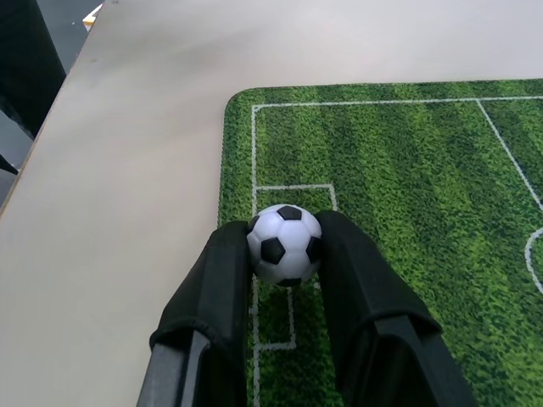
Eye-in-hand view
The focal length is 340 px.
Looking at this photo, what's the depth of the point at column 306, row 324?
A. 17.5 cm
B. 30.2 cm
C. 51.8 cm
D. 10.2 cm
D
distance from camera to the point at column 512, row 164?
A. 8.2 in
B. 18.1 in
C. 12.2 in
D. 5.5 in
D
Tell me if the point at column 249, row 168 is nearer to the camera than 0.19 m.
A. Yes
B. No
A
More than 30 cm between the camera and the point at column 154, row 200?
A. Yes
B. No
B
